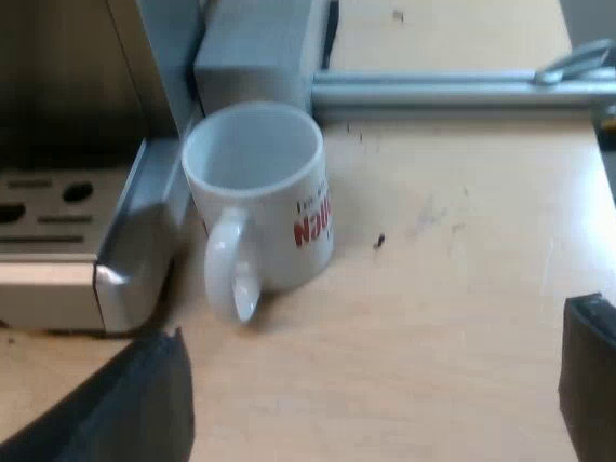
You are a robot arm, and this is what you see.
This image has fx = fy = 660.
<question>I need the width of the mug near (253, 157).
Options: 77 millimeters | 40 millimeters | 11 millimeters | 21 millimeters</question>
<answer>77 millimeters</answer>
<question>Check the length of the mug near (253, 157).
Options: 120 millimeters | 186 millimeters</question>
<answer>120 millimeters</answer>
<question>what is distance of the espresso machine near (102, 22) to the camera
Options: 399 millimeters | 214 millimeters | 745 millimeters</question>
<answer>399 millimeters</answer>
